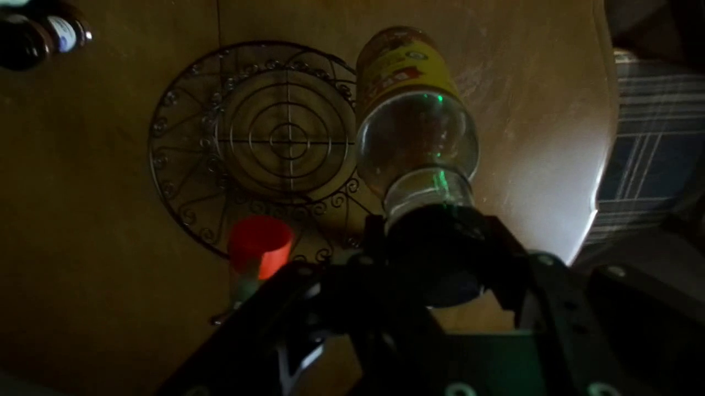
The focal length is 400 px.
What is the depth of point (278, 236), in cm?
35.8
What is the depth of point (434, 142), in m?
0.177
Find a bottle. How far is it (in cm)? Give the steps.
Position in the image: (419, 131)
Opposite edges: (356, 135), (465, 108)
Apparent span = sqrt((465 - 356)**2 + (135 - 108)**2) = 112 px
True span ~ 5.2 cm
Depth = focal length * true span / apparent span = 400 * 5.2 / 112 = 18.6 cm
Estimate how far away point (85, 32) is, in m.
0.483
